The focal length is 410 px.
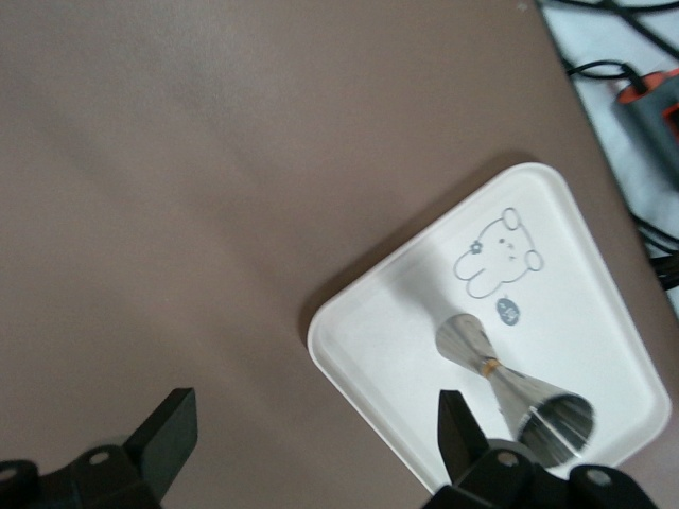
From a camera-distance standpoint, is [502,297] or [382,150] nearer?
[382,150]

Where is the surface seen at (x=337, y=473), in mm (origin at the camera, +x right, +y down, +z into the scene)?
(-4, 182, 347)

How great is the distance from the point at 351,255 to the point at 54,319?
0.669 feet

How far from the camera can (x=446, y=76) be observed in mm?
274

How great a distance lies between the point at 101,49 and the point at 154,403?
236 mm

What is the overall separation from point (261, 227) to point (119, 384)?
15.3 cm

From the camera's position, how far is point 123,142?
9.80 inches

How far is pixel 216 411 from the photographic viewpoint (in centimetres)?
31.1

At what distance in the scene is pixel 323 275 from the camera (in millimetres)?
296

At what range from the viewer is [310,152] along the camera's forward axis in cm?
27.1

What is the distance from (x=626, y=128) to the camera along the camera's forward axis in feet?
1.013

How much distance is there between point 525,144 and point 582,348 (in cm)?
18.7

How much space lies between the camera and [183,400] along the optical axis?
13.9 centimetres

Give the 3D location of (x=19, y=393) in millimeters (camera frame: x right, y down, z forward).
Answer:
(-222, 93, 280)

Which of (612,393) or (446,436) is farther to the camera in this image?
(612,393)

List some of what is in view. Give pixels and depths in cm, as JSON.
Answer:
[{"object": "jigger", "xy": [510, 376], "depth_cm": 25.2}, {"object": "tray", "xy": [572, 276], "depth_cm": 33.2}]

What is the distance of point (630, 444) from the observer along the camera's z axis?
0.392m

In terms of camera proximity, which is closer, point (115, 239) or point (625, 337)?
point (115, 239)
